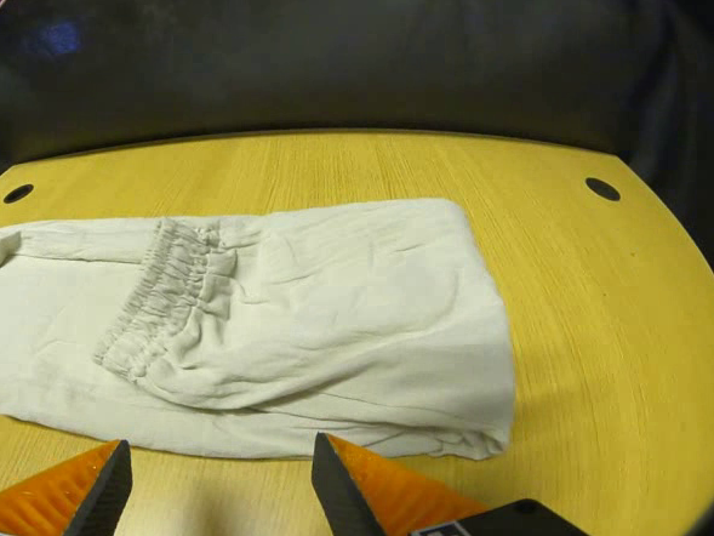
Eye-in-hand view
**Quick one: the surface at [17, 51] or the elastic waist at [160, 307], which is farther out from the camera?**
The surface at [17, 51] is the farther one.

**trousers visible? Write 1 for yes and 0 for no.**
1

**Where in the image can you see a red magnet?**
I can't answer that: there isn't a red magnet in the photo.

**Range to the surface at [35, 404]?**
Close to 18.6 centimeters.

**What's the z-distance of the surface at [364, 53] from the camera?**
Somewhere near 43.6 centimeters.

